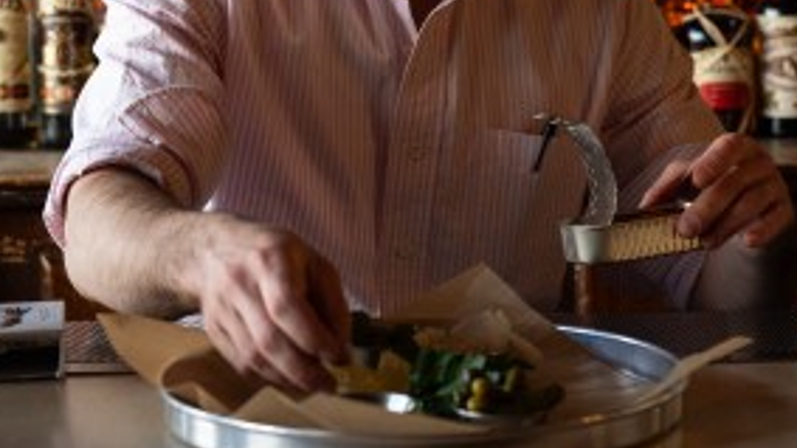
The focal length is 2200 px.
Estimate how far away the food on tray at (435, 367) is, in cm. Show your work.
Edge pixels: (352, 353), (561, 400)
True span ~ 15.0 cm
Span in the image = sqrt((561 - 352)**2 + (400 - 353)**2) = 214 px
Depth = focal length * true span / span in the image = 2200 * 15.0 / 214 = 154.2 cm
